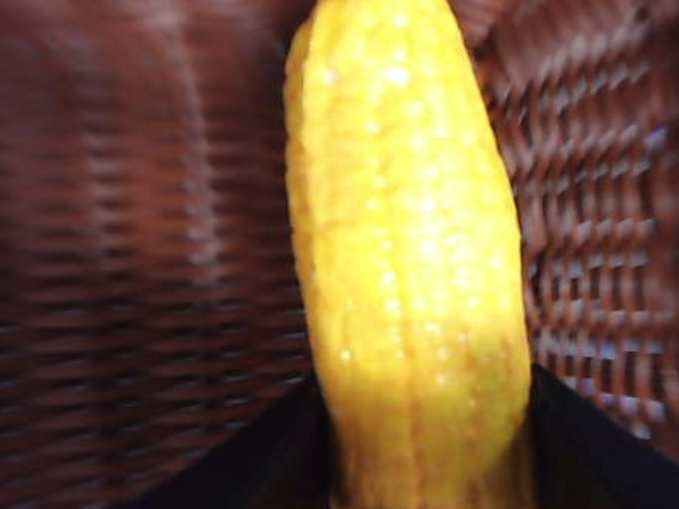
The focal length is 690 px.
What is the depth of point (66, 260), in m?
0.166
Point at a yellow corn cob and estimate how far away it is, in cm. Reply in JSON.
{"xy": [406, 278], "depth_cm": 10.7}
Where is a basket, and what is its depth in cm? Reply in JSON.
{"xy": [115, 219], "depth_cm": 17.0}
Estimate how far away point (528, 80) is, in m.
0.203
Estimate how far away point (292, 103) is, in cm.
11.4
